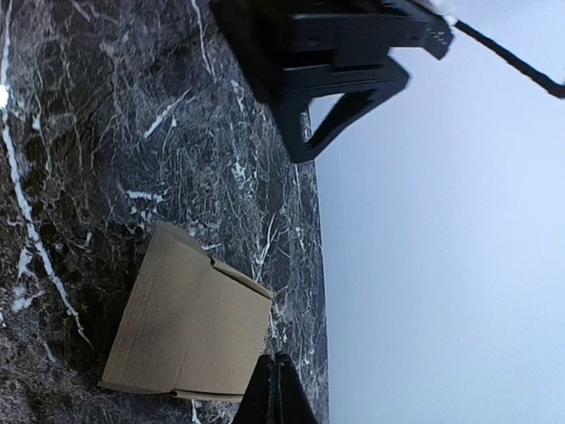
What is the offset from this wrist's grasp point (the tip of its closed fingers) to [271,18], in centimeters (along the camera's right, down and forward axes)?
(-0.1, -11.5, -1.0)

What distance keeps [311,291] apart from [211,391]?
1.097ft

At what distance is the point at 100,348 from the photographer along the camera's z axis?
0.644ft

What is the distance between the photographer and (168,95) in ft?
0.903

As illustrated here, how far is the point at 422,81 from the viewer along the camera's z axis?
49.3 cm

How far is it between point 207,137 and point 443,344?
573 mm

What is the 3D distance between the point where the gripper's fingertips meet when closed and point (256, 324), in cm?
19.3

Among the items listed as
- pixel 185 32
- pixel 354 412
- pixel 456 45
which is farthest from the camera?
pixel 354 412

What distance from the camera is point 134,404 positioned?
0.212 m

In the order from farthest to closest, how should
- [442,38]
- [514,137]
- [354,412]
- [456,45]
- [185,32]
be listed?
1. [354,412]
2. [456,45]
3. [514,137]
4. [185,32]
5. [442,38]

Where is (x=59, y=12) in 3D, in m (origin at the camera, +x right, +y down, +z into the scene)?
(-0.175, -0.163, 0.166)

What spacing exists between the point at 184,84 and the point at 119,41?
8.9cm

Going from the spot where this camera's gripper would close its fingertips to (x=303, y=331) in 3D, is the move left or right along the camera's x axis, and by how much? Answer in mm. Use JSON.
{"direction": "right", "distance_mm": 50}

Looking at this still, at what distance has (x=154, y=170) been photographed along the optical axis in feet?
0.852

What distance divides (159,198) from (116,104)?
0.308 feet

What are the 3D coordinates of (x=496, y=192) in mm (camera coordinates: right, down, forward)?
(401, -37, 444)

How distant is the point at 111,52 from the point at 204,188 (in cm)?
16.9

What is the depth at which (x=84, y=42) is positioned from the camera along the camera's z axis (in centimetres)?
19.1

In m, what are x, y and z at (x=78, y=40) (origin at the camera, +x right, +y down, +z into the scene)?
(-0.162, -0.142, 0.185)

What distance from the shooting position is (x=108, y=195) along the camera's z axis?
0.716ft

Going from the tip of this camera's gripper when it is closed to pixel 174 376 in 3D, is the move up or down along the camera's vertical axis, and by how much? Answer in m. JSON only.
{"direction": "down", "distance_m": 0.067}

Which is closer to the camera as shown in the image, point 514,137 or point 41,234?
point 41,234

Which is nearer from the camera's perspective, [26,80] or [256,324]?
[26,80]

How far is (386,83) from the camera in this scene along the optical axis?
11.2 centimetres

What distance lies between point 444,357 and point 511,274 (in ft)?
0.707

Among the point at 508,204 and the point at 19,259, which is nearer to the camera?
the point at 19,259

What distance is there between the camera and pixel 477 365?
0.468 m
